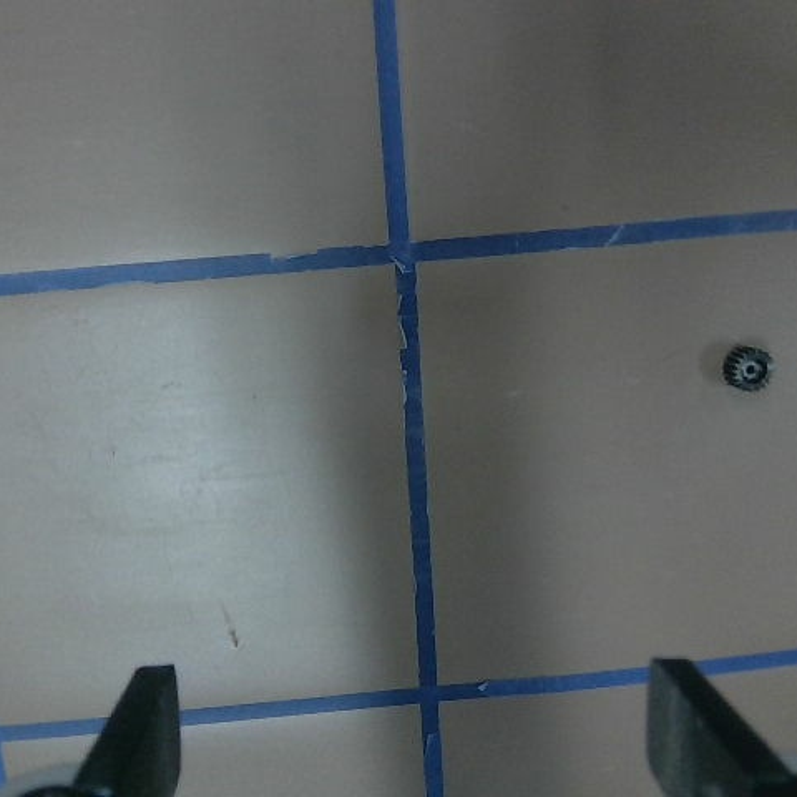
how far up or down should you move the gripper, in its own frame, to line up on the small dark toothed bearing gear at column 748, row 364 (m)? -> up: 0.050
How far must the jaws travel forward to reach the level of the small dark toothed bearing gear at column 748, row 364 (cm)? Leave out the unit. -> 23.4
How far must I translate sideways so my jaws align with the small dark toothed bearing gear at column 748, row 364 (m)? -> right: 0.186
